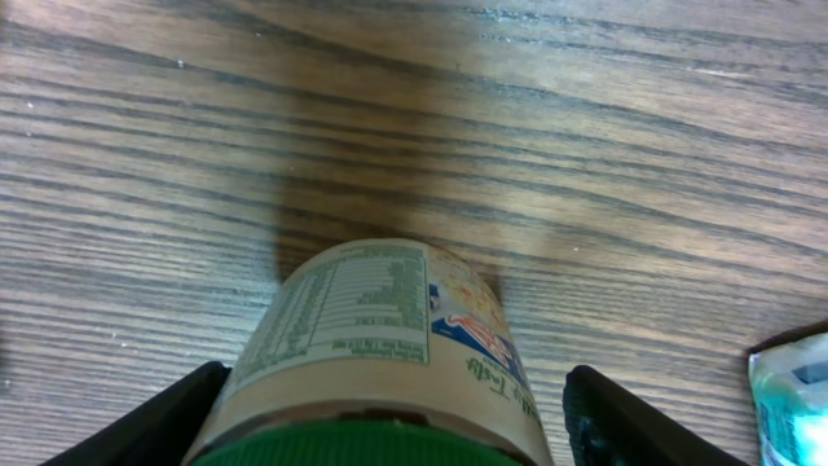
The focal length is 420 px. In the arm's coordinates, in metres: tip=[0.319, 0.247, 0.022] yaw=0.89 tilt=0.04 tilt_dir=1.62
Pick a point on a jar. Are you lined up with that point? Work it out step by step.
Jar: at (375, 338)
Going straight down, the gripper lands at: (407, 313)
Error right in the picture ≈ -0.005 m
Error up in the picture ≈ 0.024 m (as if seen from straight overhead; perspective puts the point's pixel below the landing spot)
Picture right, in the arm's axes = (cos(yaw), sin(yaw)) = (cos(0.89), sin(0.89)) = (0.629, 0.777)
Picture up, in the arm's axes = (-sin(yaw), cos(yaw)) = (-0.777, 0.629)
Move = error right * picture right + error up * picture up = -0.005 * (0.629, 0.777) + 0.024 * (-0.777, 0.629) = (-0.022, 0.011) m
Target = tip + move = (0.319, 0.247) + (-0.022, 0.011) = (0.297, 0.258) m
Distance to move = sqrt((-0.022)^2 + 0.011^2) = 0.025 m
Lined up (within 0.02 m)? 0.025 >= 0.02, so no
